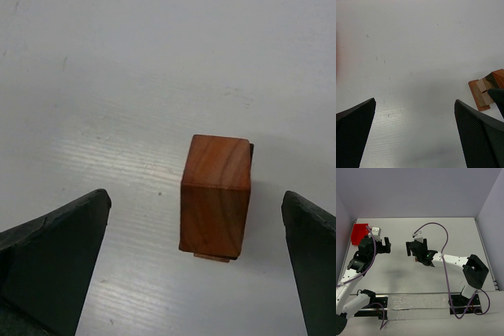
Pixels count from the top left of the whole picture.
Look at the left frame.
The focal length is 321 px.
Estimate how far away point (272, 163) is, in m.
0.283
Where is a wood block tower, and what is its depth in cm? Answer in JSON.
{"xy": [215, 218], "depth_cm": 14.8}
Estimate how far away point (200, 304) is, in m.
0.262
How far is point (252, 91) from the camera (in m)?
0.298
